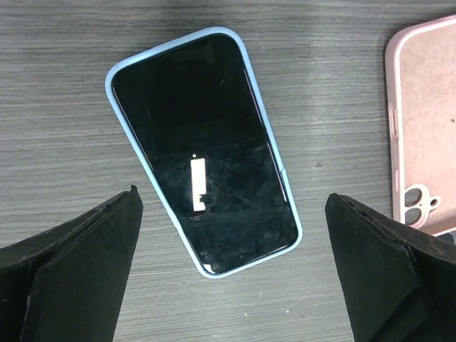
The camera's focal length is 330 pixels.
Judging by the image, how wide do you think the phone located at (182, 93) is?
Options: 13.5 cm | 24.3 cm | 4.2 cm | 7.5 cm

7.5 cm

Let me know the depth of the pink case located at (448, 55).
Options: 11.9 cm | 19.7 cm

19.7 cm

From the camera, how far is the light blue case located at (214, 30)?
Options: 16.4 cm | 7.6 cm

16.4 cm

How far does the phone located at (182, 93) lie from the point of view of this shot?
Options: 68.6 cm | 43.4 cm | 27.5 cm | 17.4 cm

17.4 cm

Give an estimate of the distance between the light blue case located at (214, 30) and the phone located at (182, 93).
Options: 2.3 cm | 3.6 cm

3.6 cm

